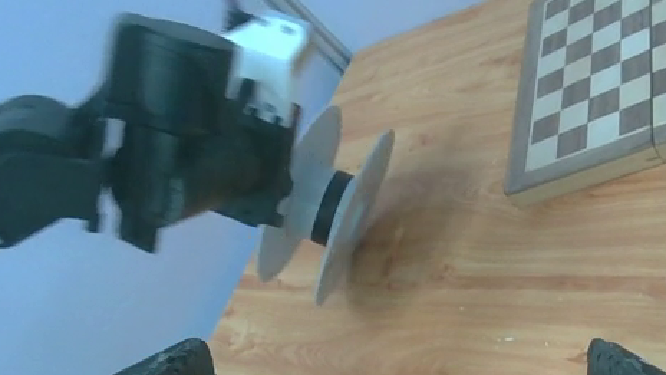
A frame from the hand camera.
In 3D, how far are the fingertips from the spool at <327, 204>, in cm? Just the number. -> 41.9
